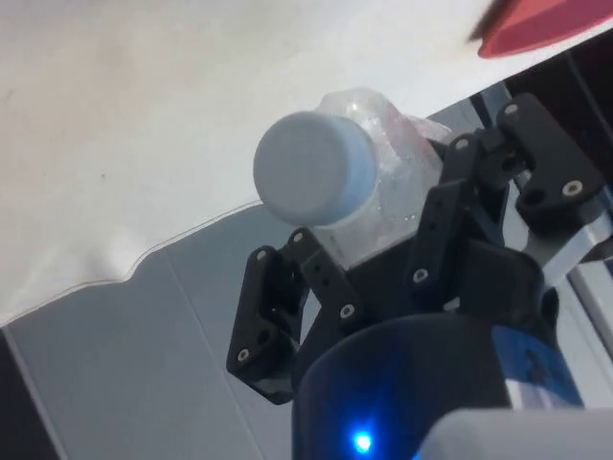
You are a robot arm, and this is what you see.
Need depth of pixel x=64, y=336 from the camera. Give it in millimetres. 1302 millimetres
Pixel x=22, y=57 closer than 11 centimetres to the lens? No
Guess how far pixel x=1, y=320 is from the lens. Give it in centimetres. 70.1 centimetres
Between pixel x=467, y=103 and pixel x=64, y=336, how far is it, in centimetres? 105.5 centimetres
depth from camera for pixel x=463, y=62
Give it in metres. 0.584 metres
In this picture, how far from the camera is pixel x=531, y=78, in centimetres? 148.2 centimetres
